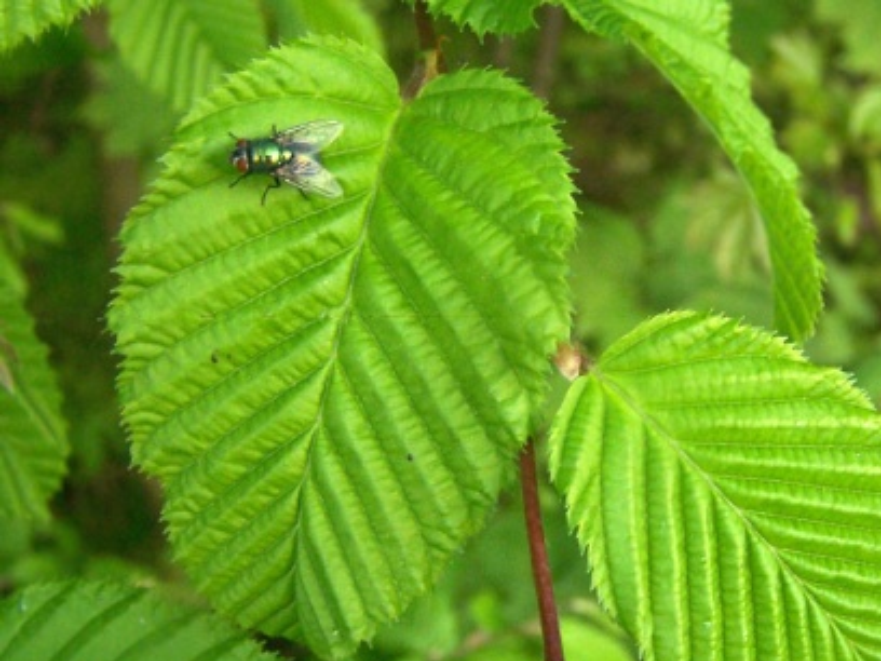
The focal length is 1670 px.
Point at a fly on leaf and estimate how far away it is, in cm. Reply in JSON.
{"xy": [290, 158], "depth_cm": 15.1}
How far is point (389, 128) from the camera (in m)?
0.160
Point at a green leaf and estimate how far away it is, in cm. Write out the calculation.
Location: (344, 338)
Edges: (262, 627), (439, 78)
Span in the image = sqrt((439 - 262)^2 + (627 - 78)^2) = 577 px
Actual span: about 5.3 cm
Distance from the camera = focal length * actual span / span in the image = 1670 * 5.3 / 577 = 15.3 cm
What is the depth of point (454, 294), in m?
0.152
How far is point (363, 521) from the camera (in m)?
0.154
